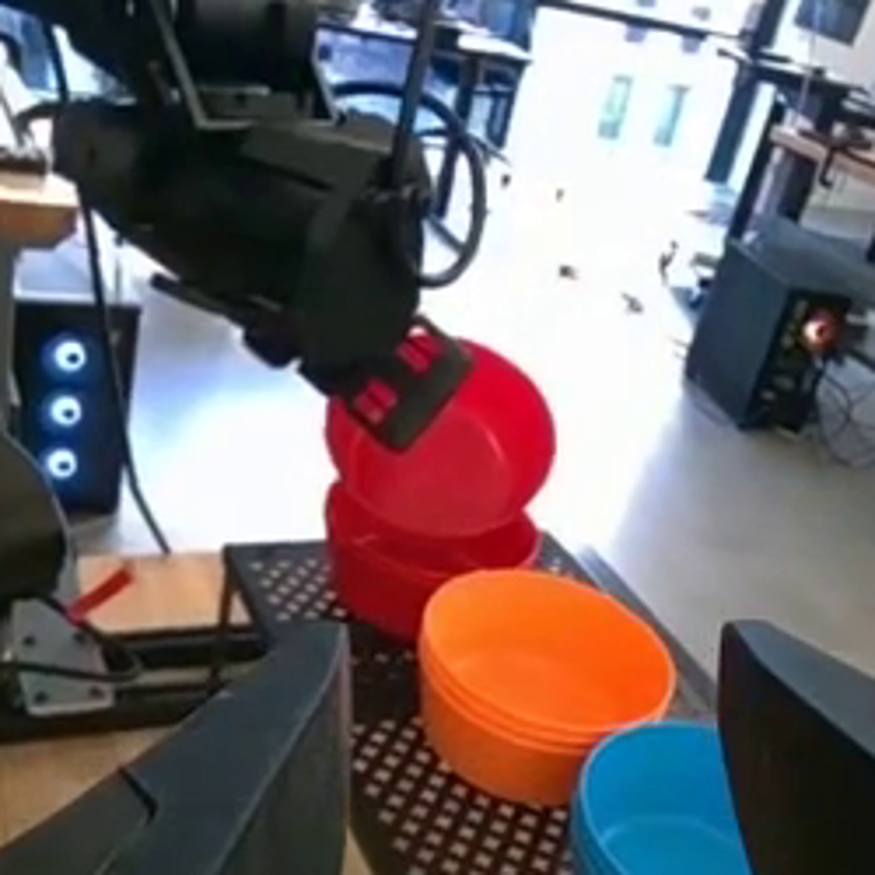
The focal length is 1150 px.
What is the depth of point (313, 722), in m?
0.084
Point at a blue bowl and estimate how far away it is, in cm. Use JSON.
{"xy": [656, 824], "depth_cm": 49.7}
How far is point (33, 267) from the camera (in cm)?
224.9
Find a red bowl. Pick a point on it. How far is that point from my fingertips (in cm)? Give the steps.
Where the fingertips would meet: at (562, 684), depth ~ 10.9 cm
Red bowl: at (453, 484), depth ~ 62.3 cm
Forward = object depth - fingertip depth = 62.3 - 10.9 = 51.4 cm
Right of the fingertips ~ -1.0 cm
Down from the fingertips ~ -2.1 cm
Straight-line distance = sqrt(forward**2 + right**2 + down**2) = sqrt(51.4**2 + (-1.0)**2 + (-2.1)**2) = 51.5 cm
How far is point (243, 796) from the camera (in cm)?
7.1
